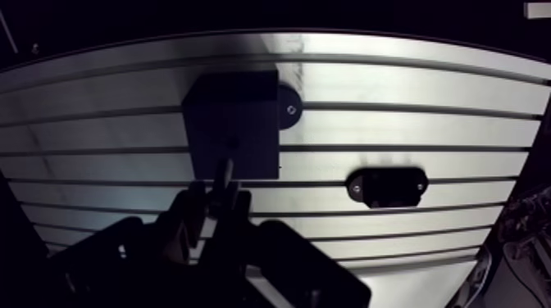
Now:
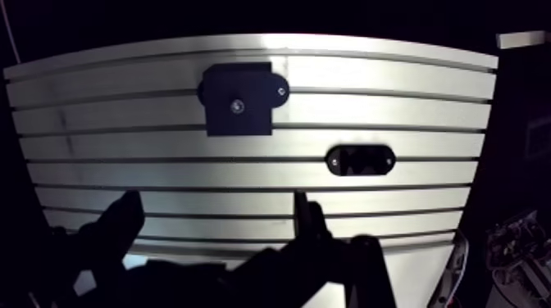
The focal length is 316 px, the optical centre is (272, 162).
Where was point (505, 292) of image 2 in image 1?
[514, 266]
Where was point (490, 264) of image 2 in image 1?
[502, 236]
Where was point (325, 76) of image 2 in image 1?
[351, 89]
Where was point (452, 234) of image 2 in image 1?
[476, 249]
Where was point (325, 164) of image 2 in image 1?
[344, 188]
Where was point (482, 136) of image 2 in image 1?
[526, 154]
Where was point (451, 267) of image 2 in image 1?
[470, 280]
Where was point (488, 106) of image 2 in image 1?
[537, 123]
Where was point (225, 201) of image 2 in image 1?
hidden
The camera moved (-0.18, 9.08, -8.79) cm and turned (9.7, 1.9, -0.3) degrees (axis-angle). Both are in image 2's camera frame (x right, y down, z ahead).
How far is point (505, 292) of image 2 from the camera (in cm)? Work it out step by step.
Same point in image 1: (514, 266)
Lens distortion: too large to triangulate
Depth by eye ≈ 159.0 cm
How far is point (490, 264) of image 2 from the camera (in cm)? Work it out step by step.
Same point in image 1: (502, 236)
Lens distortion: too large to triangulate
Depth by eye ≈ 161.8 cm
